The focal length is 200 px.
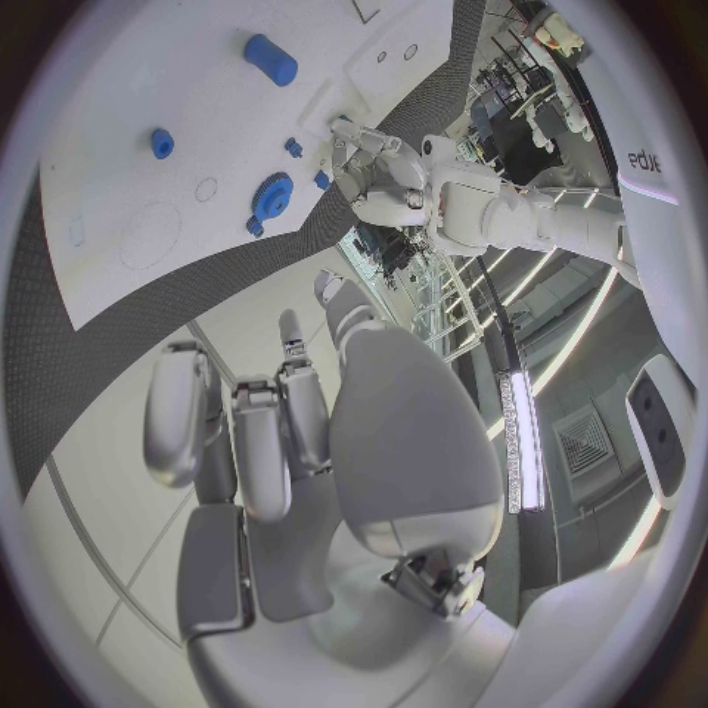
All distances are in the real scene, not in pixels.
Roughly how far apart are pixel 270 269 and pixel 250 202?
26.4 centimetres

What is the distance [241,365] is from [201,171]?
1.020m

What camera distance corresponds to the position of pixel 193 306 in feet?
0.900

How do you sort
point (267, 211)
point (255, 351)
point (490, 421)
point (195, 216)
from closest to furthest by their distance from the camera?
point (195, 216) → point (267, 211) → point (255, 351) → point (490, 421)

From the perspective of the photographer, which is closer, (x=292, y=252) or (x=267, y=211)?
(x=267, y=211)

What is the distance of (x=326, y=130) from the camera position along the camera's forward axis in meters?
0.186

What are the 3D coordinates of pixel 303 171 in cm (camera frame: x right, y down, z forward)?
(-6.3, -21.1, 23.8)

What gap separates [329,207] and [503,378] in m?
0.693

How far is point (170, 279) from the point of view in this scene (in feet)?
0.595

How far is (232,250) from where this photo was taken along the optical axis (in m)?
0.261

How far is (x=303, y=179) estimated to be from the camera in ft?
0.832

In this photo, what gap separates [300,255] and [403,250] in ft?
5.945

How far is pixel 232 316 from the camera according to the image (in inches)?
39.69

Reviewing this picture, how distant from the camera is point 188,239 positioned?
0.537 ft

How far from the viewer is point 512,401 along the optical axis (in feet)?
1.676

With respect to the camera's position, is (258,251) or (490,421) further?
(490,421)

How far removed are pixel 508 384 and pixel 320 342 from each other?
45.01 inches

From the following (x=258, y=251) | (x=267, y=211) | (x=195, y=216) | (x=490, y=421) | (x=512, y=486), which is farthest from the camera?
(x=490, y=421)

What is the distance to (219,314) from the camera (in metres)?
0.952

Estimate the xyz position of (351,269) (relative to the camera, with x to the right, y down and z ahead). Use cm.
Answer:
(3.9, -55.4, 156.5)

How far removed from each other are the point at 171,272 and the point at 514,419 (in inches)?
32.82

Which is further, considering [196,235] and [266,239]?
[266,239]

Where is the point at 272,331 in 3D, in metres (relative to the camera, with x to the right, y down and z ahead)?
(-0.459, -0.115, 1.177)
